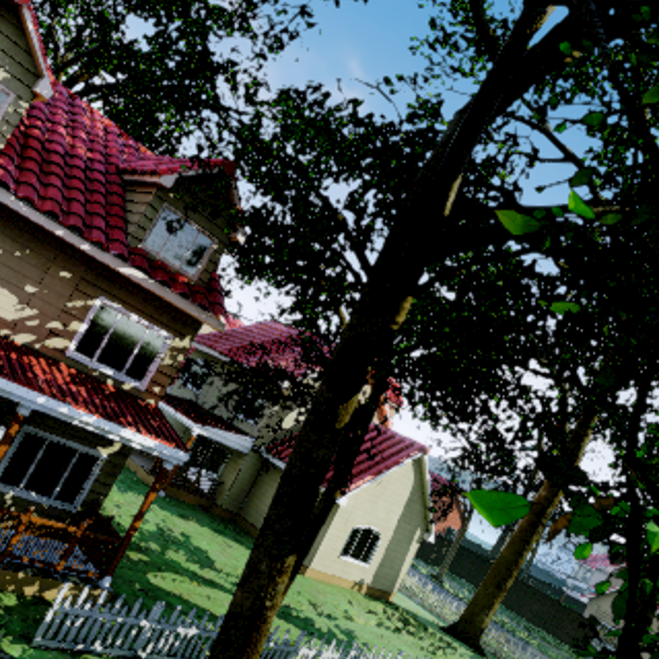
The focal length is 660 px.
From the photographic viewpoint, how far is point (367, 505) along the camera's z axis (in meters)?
26.5

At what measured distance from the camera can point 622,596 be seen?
323 centimetres

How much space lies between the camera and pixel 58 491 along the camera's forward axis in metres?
14.2

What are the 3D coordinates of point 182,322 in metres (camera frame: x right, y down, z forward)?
(-3.37, -0.15, 15.16)

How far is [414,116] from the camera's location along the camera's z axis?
13.9 m

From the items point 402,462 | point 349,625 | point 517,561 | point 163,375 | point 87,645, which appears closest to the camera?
point 87,645

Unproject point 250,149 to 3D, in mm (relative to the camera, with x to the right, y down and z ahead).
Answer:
(-1662, -3771, 13955)

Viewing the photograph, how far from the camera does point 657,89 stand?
159 inches

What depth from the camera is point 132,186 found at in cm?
1506

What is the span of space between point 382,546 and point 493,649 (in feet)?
28.2

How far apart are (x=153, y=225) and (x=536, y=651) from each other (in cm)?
3502

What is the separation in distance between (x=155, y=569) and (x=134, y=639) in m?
4.61

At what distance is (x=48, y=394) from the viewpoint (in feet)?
37.7

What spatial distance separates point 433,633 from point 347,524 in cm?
625

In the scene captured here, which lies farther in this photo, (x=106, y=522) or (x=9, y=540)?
(x=106, y=522)

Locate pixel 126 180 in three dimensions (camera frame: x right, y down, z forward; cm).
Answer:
(-465, -341, 1526)

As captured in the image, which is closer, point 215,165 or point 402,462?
point 215,165

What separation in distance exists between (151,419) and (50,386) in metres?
2.60

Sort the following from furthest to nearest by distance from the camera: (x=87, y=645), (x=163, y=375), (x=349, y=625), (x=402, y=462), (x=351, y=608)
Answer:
(x=402, y=462), (x=351, y=608), (x=349, y=625), (x=163, y=375), (x=87, y=645)

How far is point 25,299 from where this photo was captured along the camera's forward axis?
12892mm

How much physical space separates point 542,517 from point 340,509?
971 cm

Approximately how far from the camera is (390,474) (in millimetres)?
27018

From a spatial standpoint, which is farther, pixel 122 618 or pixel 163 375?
pixel 163 375
